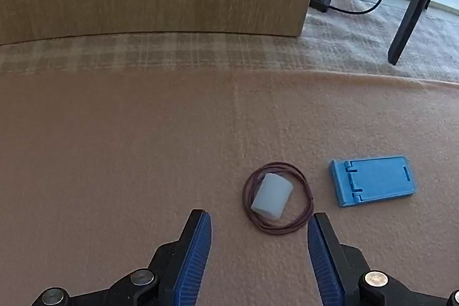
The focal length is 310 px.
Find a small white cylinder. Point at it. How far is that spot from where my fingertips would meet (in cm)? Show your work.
Where the fingertips would meet: at (258, 217), depth: about 13.1 cm
Small white cylinder: at (272, 194), depth: about 20.6 cm
Forward = object depth - fingertip depth = 20.6 - 13.1 = 7.5 cm
Right of the fingertips: about 0.9 cm
Down from the fingertips: about 0.4 cm
Total distance = sqrt(forward^2 + right^2 + down^2) = sqrt(7.5^2 + 0.9^2 + 0.4^2) = 7.6 cm
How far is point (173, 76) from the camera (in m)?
0.254
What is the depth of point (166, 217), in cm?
19.6
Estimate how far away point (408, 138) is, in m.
0.269
